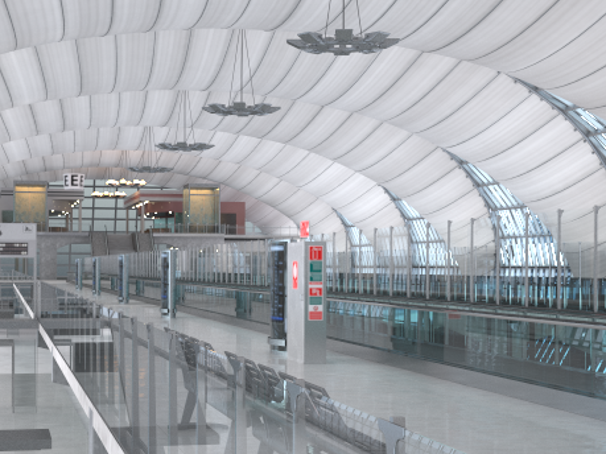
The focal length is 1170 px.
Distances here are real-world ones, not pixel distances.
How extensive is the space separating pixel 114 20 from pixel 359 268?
1055 inches

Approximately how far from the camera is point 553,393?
12.1 m

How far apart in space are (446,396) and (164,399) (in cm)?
677

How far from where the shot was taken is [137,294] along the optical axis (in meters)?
49.4

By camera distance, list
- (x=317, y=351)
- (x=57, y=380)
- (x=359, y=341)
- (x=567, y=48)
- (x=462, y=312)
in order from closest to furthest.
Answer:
(x=462, y=312) → (x=317, y=351) → (x=359, y=341) → (x=57, y=380) → (x=567, y=48)

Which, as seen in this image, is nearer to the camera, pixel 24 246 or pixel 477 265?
pixel 477 265

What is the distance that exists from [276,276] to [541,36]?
33797 millimetres

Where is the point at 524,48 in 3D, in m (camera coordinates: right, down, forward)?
(9.52, -7.69, 51.18)

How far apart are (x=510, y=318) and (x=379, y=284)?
9.49 m

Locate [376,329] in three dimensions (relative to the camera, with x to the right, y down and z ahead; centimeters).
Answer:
(113, 158, 1805)

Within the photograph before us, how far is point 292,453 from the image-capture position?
381cm

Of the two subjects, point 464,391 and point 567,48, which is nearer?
point 464,391

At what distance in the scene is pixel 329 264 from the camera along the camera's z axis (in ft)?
86.1

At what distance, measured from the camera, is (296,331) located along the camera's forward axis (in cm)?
1773

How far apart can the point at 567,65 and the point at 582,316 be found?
39199 millimetres

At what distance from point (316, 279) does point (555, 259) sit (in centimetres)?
359

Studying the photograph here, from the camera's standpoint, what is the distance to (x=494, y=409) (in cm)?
1189

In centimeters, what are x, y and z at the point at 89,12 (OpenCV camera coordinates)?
(-843, -844, 4604)

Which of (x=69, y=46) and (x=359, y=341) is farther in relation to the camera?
(x=69, y=46)

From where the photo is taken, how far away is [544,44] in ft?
166

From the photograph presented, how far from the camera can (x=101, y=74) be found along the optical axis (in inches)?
2513

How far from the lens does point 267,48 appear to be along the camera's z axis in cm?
6343

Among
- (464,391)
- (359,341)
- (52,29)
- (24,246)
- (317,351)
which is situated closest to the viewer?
(464,391)
